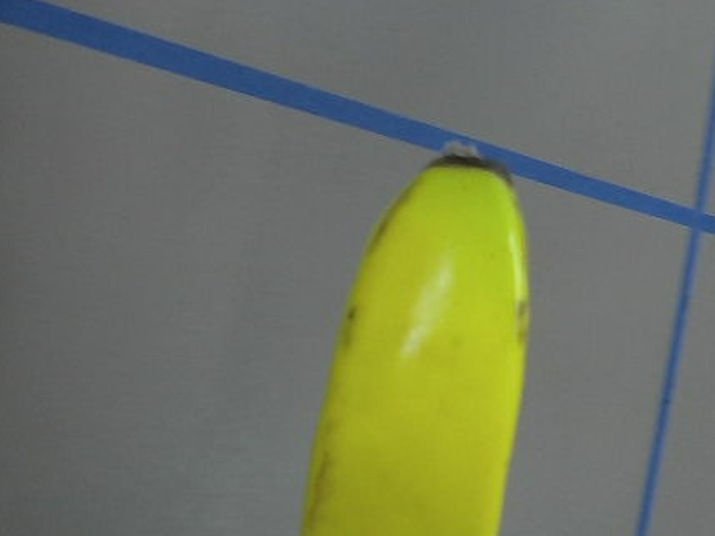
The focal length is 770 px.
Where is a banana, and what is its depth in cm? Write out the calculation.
Position in the image: (413, 442)
Endpoints: (329, 383), (517, 411)
Size in pixels = √((517 - 329)² + (411 - 383)²) = 190 px
Actual size ≈ 3.3 cm
Distance from the camera = focal length × actual size / size in pixels = 770 × 3.3 / 190 = 13.4 cm
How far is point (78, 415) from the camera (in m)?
0.262
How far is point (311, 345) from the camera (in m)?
0.307
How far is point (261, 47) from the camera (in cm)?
28.2
